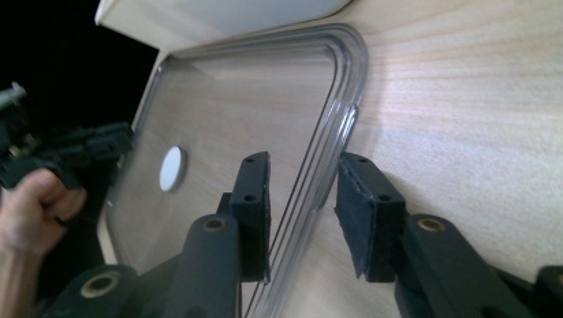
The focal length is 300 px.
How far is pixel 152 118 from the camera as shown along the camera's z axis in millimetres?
320

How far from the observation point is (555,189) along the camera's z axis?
6.9cm

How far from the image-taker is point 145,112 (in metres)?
0.346

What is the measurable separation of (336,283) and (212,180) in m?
0.108

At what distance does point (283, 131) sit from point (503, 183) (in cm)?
9.2

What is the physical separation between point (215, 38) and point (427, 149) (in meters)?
0.185

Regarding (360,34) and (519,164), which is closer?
(519,164)

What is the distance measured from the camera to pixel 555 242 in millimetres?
67

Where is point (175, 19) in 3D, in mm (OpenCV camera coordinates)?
(-75, -99, 208)

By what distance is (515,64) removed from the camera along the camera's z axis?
82 millimetres

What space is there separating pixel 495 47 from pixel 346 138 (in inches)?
2.13

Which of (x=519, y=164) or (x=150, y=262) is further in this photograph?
(x=150, y=262)

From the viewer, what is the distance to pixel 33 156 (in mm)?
299

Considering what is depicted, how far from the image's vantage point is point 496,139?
0.263 ft

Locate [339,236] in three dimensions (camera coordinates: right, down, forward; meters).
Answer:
(0.021, 0.028, 0.109)

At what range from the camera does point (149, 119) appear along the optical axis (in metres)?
0.327

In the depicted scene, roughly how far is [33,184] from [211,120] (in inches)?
8.05

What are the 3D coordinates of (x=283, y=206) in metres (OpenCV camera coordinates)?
(0.001, 0.021, 0.132)

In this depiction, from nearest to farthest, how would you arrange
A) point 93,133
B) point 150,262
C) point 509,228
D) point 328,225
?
1. point 509,228
2. point 328,225
3. point 150,262
4. point 93,133

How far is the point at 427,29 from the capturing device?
10.4 centimetres

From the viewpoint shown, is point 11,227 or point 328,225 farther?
point 11,227

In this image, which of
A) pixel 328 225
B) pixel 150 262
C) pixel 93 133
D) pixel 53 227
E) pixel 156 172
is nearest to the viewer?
pixel 328 225

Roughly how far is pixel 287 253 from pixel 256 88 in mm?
99
